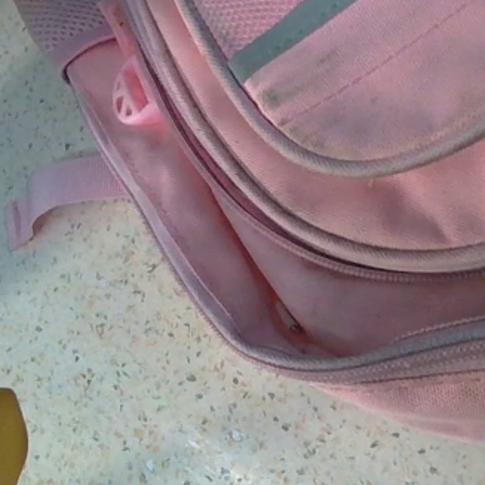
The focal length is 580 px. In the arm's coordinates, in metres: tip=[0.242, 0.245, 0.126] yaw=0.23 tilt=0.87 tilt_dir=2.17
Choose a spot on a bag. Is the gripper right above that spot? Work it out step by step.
Bag: at (427, 104)
Going straight down, the gripper lands at: (407, 413)
Offset right in the image ≈ 0.016 m
Offset up in the image ≈ 0.070 m
Image right, in the arm's axes = (cos(yaw), sin(yaw)) = (cos(0.23), sin(0.23)) = (0.974, 0.228)
Image up, in the arm's axes = (-sin(yaw), cos(yaw)) = (-0.228, 0.974)
Move = offset right × image right + offset up × image up = 0.016 × (0.974, 0.228) + 0.070 × (-0.228, 0.974) = (0.000, 0.072) m
New position = tip + move = (0.242, 0.245) + (0.000, 0.072) = (0.242, 0.317) m
Distance to move = √(0.000² + 0.072²) = 0.072 m
Lined up (within 0.02 m)? 0.072 ≥ 0.02, so no
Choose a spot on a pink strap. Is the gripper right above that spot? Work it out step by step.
Pink strap: at (74, 181)
Going straight down, the gripper lands at: (407, 413)
Offset right in the image ≈ -0.175 m
Offset up in the image ≈ 0.109 m
Image right, in the arm's axes = (cos(yaw), sin(yaw)) = (cos(0.23), sin(0.23)) = (0.974, 0.228)
Image up, in the arm's axes = (-sin(yaw), cos(yaw)) = (-0.228, 0.974)
Move = offset right × image right + offset up × image up = -0.175 × (0.974, 0.228) + 0.109 × (-0.228, 0.974) = (-0.195, 0.066) m
New position = tip + move = (0.242, 0.245) + (-0.195, 0.066) = (0.047, 0.311) m
Distance to move = √((-0.195)² + 0.066²) = 0.206 m
Lined up (within 0.02 m)? 0.206 ≥ 0.02, so no
